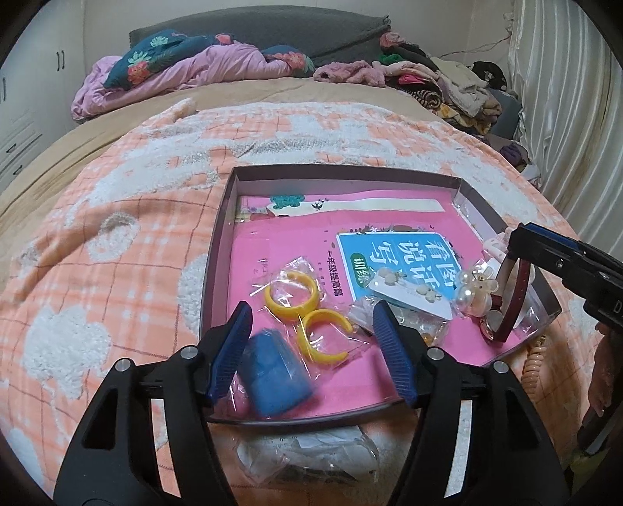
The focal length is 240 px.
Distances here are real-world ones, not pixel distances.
the spot at <423, 227> / the spot at <467, 114> distance	63.8 inches
the spot at <420, 383>/the spot at <383, 439> farther from lens	the spot at <383, 439>
foreground pick, the spot at <423, 227> vs the spot at <467, 114>	the spot at <423, 227>
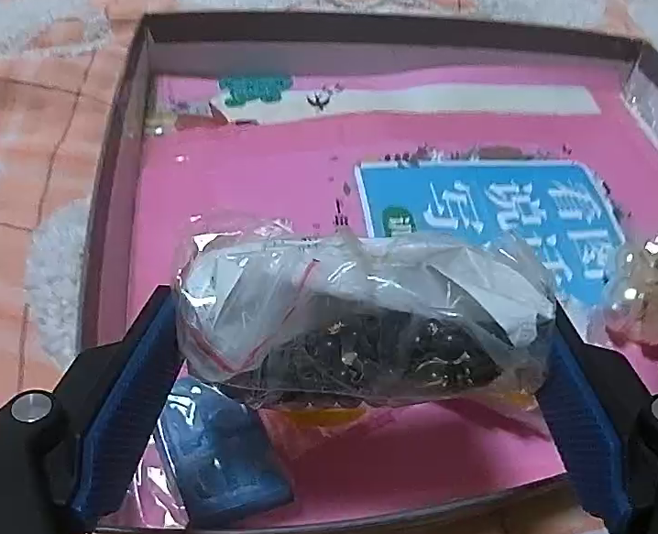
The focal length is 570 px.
the spot at <82, 92> / the spot at <88, 444> distance	8.8 inches
the spot at <233, 346>/the spot at <82, 92> farther from lens	the spot at <82, 92>
foreground pick, the spot at <117, 332> vs the spot at <318, 381>	the spot at <318, 381>
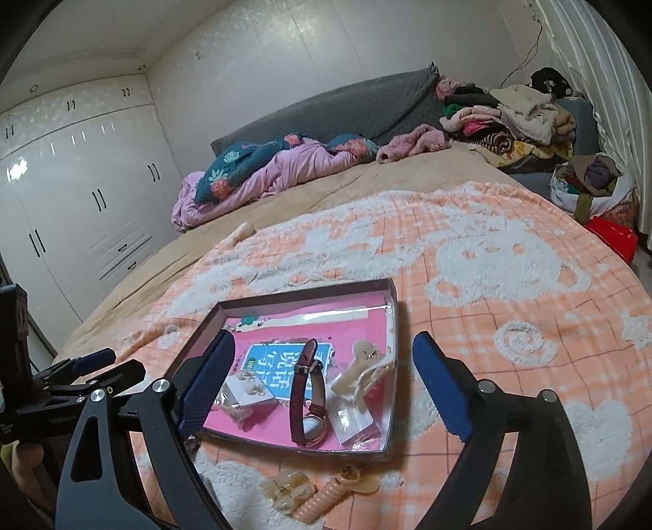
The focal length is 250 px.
the spot at <150, 92> / the spot at <165, 252> distance	102.1 inches
the spot at <148, 239>/the spot at <165, 252> farther from lens	the spot at <148, 239>
foreground pick, the spot at <410, 213> vs the spot at <468, 173>	the spot at <410, 213>
